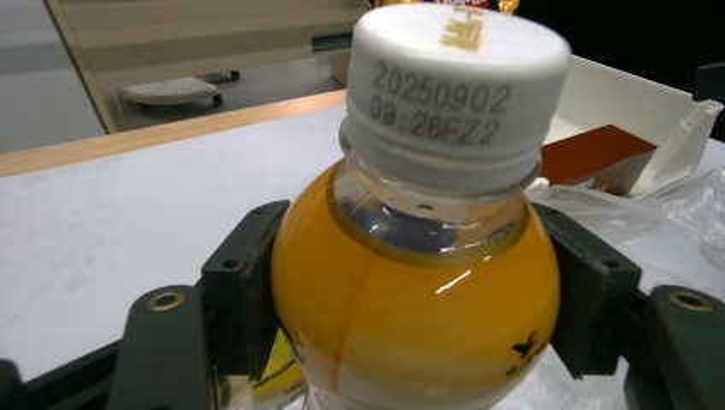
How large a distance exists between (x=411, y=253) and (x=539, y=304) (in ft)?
0.082

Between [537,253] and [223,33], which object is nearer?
[537,253]

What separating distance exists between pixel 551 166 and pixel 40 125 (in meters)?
1.457

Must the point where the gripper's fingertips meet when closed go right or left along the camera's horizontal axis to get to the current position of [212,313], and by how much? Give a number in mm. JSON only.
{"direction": "left", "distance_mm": 38}

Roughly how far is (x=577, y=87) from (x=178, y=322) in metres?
0.518

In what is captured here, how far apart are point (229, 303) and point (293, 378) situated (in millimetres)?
165

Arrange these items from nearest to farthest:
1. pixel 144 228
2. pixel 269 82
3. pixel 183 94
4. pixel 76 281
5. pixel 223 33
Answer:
1. pixel 76 281
2. pixel 144 228
3. pixel 223 33
4. pixel 183 94
5. pixel 269 82

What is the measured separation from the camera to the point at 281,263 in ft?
0.235

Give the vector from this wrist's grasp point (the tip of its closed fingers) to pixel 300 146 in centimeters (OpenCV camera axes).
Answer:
(-8.1, -7.5, 30.8)

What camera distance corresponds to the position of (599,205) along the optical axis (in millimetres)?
185

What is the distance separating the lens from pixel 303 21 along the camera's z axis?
55.60 inches

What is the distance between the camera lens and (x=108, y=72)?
1.202 metres

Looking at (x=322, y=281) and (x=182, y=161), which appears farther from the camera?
(x=182, y=161)

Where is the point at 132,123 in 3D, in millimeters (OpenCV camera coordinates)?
(-1033, -365, 1651)

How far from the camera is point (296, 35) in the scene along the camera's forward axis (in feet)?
4.715

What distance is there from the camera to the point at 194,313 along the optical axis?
0.062 m

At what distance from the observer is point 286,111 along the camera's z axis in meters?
0.496

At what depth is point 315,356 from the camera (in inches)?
2.59

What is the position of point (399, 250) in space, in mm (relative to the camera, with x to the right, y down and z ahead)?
(6, 7, 60)

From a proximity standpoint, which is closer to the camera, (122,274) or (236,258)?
(236,258)

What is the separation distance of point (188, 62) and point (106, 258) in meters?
1.246

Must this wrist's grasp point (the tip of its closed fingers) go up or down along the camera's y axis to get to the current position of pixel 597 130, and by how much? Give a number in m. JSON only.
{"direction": "up", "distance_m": 0.079}

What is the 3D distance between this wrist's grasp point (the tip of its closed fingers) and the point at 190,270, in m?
0.219

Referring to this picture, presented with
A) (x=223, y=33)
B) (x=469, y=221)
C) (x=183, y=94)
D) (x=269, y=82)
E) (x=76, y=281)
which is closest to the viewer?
(x=469, y=221)

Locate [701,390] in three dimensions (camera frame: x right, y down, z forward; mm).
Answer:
(43, 24, 47)

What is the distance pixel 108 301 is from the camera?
254mm

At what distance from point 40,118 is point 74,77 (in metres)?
0.166
